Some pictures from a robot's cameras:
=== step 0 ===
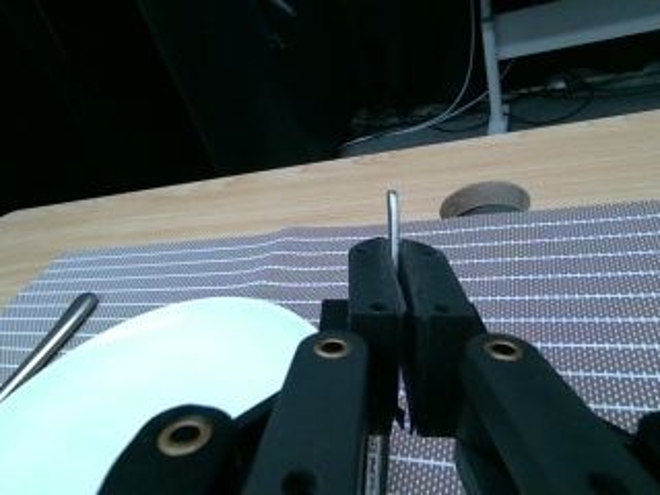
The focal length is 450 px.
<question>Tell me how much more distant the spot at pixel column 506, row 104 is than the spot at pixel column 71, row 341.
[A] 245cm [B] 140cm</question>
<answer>B</answer>
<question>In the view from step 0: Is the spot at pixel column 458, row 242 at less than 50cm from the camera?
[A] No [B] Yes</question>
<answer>B</answer>
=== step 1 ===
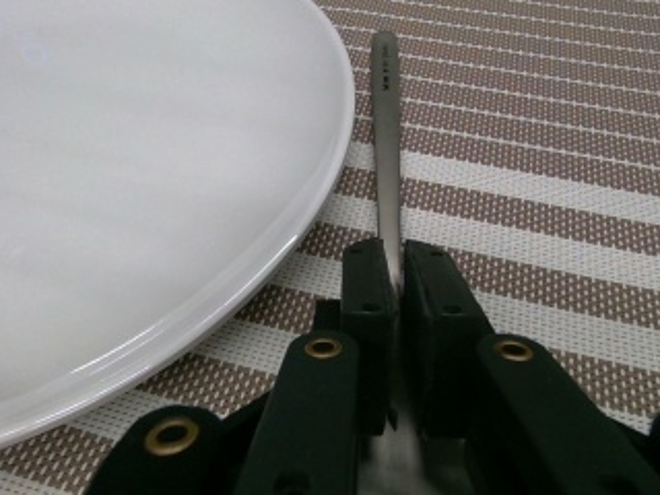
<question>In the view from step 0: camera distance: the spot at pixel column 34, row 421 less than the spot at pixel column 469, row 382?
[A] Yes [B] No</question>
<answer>B</answer>
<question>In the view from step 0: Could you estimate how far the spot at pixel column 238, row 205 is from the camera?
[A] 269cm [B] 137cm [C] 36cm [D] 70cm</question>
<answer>C</answer>
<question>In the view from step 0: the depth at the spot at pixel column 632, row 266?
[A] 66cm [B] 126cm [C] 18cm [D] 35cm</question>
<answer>C</answer>
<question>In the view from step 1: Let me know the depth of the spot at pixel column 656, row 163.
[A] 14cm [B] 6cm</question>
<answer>A</answer>
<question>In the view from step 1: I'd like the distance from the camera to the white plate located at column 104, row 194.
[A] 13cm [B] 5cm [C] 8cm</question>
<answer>A</answer>
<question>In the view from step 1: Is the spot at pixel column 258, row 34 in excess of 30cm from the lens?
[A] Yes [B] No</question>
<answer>B</answer>
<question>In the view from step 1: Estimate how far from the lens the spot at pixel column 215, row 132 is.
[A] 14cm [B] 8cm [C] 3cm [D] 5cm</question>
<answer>A</answer>
